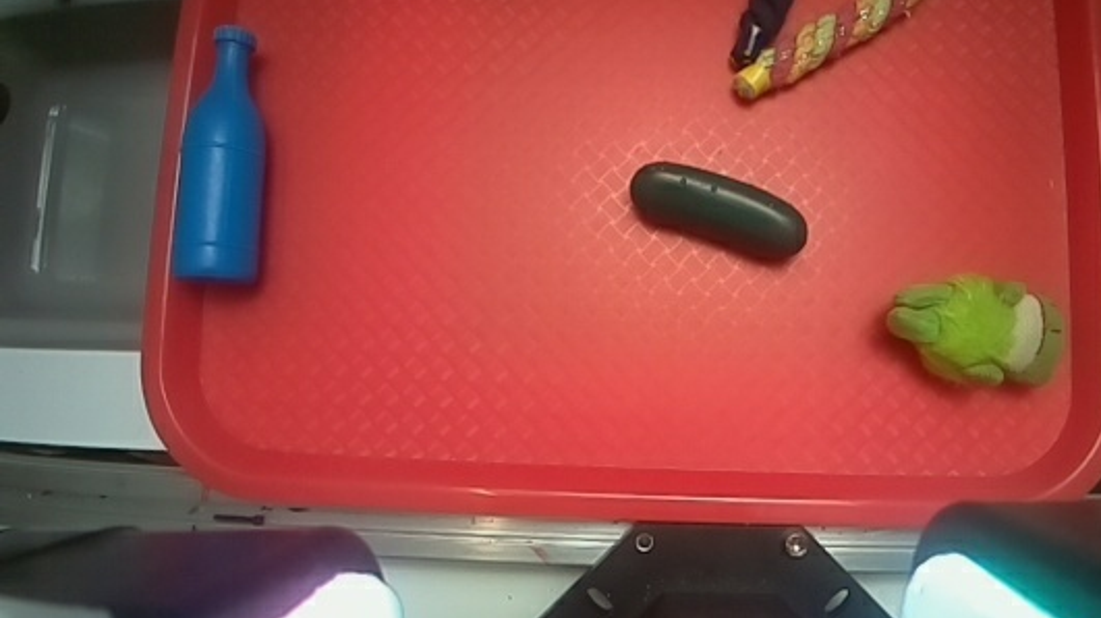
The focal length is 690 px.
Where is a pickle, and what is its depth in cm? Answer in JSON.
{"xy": [720, 210], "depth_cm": 28.1}
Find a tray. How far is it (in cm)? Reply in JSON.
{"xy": [521, 413], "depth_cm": 29.5}
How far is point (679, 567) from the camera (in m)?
0.264
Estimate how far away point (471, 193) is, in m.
0.304
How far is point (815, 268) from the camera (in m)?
0.299
